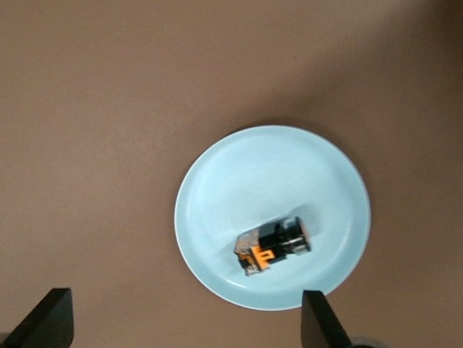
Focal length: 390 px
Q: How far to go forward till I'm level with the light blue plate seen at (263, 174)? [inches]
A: about 8.6 inches
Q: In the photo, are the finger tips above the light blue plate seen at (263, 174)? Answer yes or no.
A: no
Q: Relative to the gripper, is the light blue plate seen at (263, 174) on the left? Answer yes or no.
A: no
